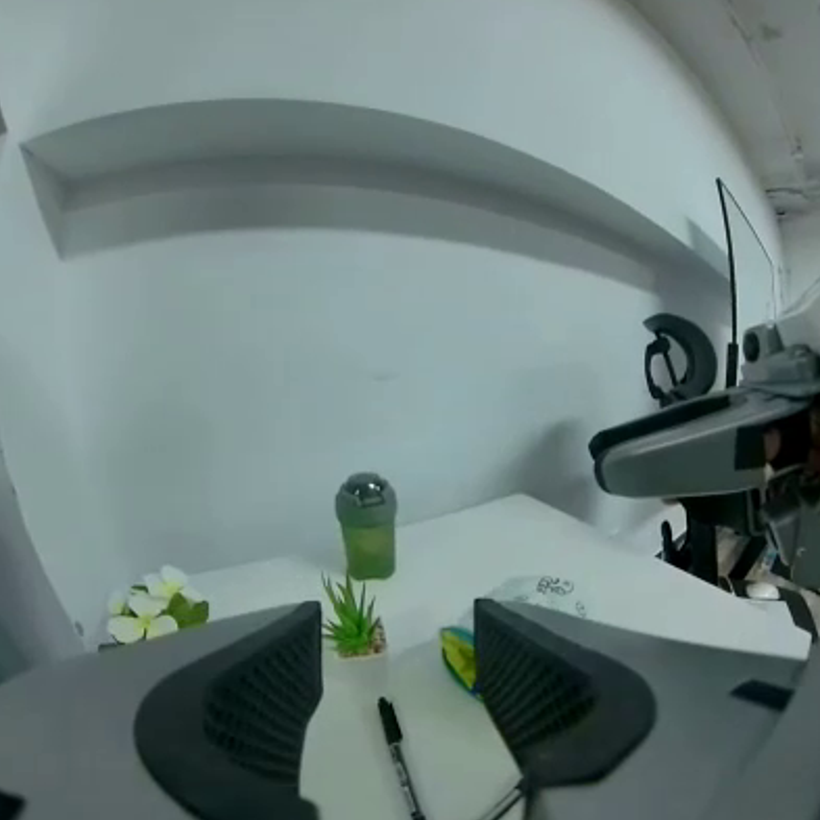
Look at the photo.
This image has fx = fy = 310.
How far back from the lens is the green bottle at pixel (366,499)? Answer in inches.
Approx. 16.0 in.
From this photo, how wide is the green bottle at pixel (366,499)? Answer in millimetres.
Approx. 71 mm.
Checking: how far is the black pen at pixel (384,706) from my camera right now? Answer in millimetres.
Approx. 248 mm.
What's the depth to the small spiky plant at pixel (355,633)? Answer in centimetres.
Approx. 27.3 cm.
